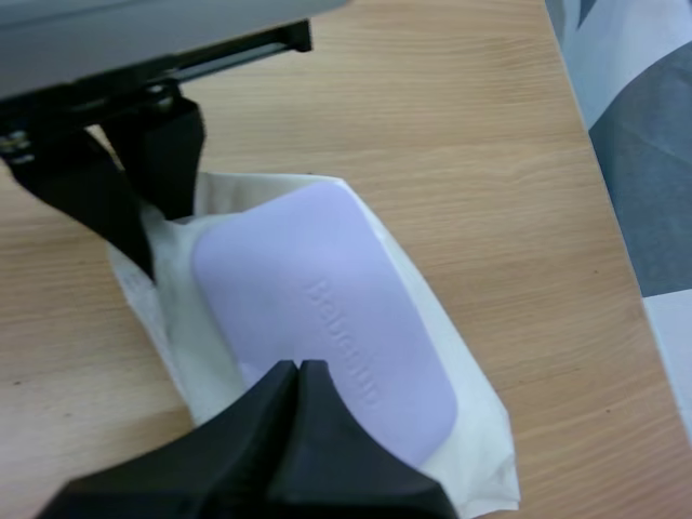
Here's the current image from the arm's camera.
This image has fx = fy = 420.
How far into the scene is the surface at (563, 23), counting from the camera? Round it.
I'd say 36 cm.
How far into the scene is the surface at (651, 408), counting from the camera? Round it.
I'd say 28 cm.
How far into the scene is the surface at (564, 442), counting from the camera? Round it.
I'd say 26 cm.
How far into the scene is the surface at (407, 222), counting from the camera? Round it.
I'd say 26 cm.
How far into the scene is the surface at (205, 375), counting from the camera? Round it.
I'd say 14 cm.
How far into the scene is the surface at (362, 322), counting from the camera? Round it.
I'd say 14 cm.
